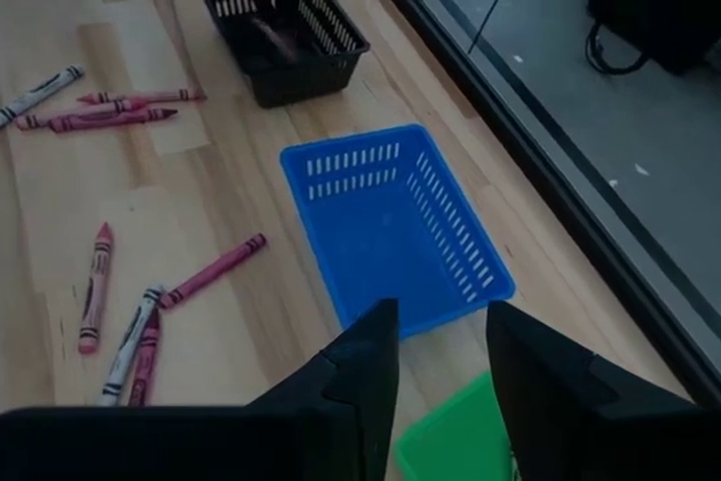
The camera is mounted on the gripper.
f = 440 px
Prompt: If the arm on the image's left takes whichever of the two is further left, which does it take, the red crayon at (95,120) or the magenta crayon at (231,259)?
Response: the red crayon

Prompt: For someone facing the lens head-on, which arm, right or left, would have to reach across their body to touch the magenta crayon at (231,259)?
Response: left

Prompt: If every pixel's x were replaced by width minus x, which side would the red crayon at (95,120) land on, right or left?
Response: right

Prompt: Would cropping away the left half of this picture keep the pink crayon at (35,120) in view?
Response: no

